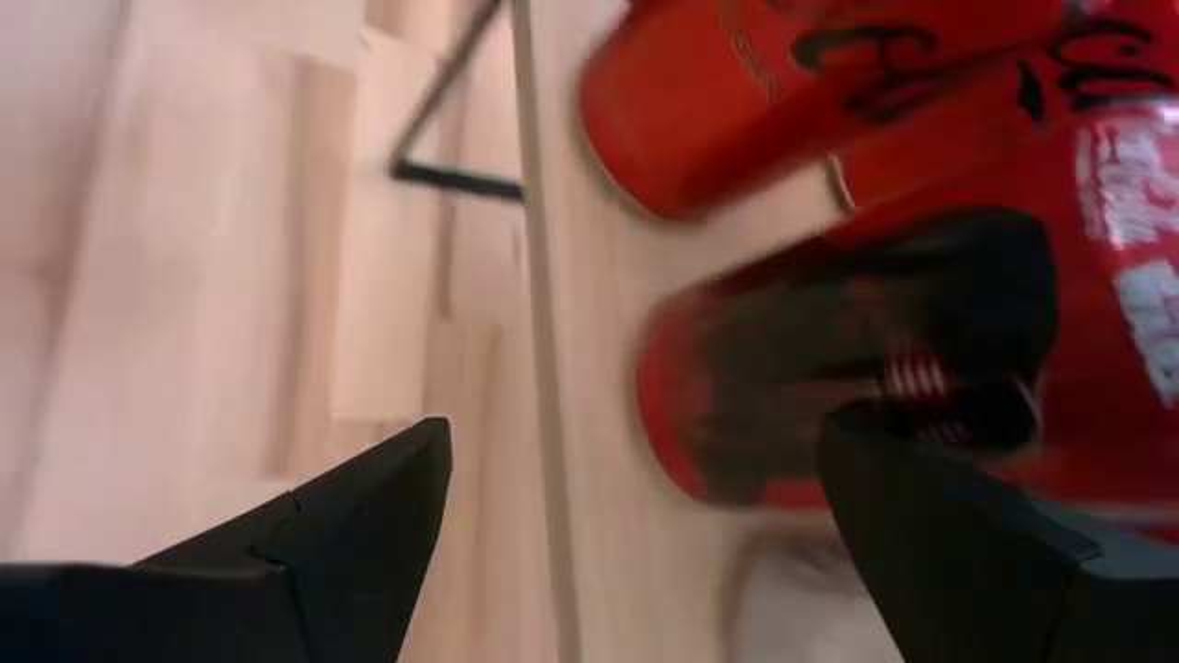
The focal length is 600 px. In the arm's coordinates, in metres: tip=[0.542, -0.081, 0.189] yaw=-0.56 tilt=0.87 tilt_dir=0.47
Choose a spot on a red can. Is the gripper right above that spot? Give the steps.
Red can: at (734, 83)
Spot straight below the gripper: (383, 504)
Offset right in the image ≈ 0.018 m
Offset up in the image ≈ 0.079 m
Image right, in the arm's axes = (cos(yaw), sin(yaw)) = (cos(-0.56), sin(-0.56)) = (0.847, -0.531)
Image up, in the arm's axes = (-sin(yaw), cos(yaw)) = (0.531, 0.847)
Move = offset right × image right + offset up × image up = 0.018 × (0.847, -0.531) + 0.079 × (0.531, 0.847) = (0.057, 0.057) m
New position = tip + move = (0.542, -0.081) + (0.057, 0.057) = (0.599, -0.024) m
Distance to move = √(0.057² + 0.057²) = 0.081 m
Lined up (within 0.02 m)? 0.081 ≥ 0.02, so no
